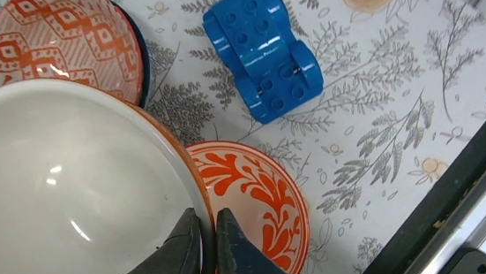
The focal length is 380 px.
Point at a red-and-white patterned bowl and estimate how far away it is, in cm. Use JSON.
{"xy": [250, 187], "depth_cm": 28.0}
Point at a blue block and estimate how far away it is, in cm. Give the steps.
Pixel: (269, 59)
Endpoints: (230, 69), (292, 33)
Size in pixels = √((292 − 230)² + (69 − 33)²) = 72 px
Real size ≈ 5.0 cm
Depth = focal length × real size ÷ size in pixels = 380 × 5.0 ÷ 72 = 26.4 cm
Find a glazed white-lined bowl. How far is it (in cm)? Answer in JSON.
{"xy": [71, 186], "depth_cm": 17.2}
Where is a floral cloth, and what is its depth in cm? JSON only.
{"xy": [422, 64], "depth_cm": 27.0}
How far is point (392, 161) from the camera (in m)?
0.277
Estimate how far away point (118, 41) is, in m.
0.279
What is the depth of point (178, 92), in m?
0.308
